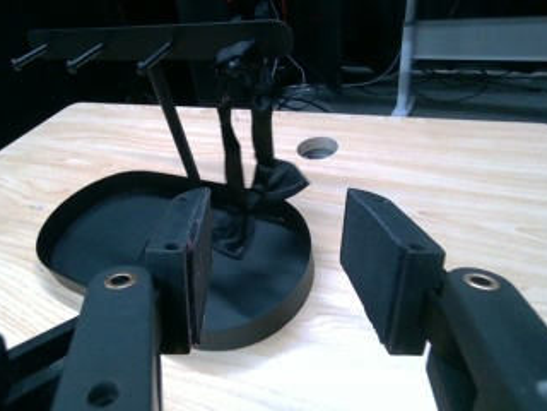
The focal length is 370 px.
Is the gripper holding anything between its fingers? No, the gripper's fingers are open with nothing held between them.
If I'm looking through this camera, how far away is the spot at x=462, y=144 (m)? Tell me briefly. Depth: 0.421 m.
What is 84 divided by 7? 84 divided by 7 is 12.
What depth would a depth sensor at the camera report for the bar seen at x=158, y=40 (m)? Tell me briefly. Looks like 0.268 m.
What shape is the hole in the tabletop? The hole in the tabletop is round.
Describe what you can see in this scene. A black stand with pegs and a shallow tray-like base sits on a light wood-patterned table, with a dark ribbon or strap hanging from it. Two dark gripper fingers reach in from the bottom of the view. The background is dark, with some cables and a pale grey frame visible.
